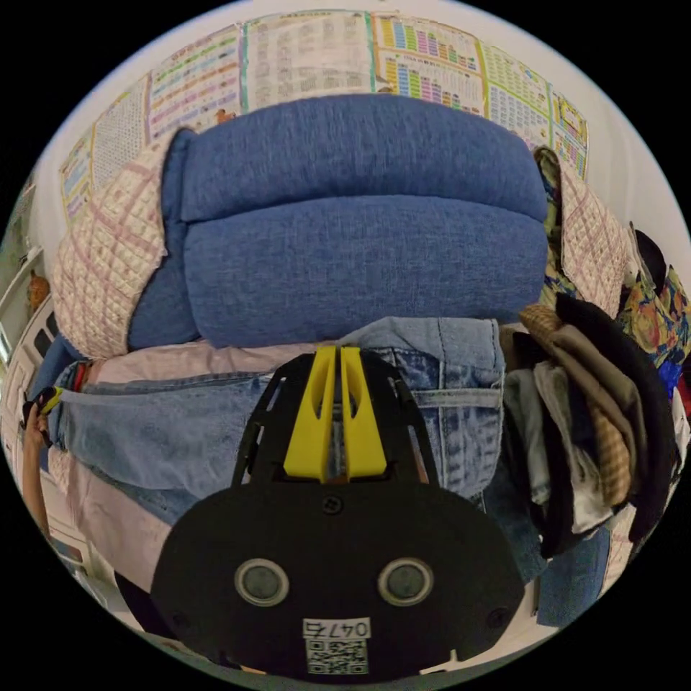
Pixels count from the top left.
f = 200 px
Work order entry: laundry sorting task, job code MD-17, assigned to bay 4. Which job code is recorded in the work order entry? The recorded job code is MD-17.
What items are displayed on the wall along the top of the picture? Printed educational posters or charts
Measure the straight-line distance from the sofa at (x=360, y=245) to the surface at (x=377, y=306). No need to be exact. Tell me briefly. ~173 mm
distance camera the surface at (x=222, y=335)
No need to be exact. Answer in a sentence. It's about 596 mm away.
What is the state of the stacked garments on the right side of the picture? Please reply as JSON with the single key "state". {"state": "folded"}
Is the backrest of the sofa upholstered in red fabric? No, it is blue.
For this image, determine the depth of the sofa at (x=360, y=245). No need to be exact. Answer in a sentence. That's 476 mm.
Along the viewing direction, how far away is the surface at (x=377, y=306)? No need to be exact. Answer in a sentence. The camera is 548 mm from the surface at (x=377, y=306).
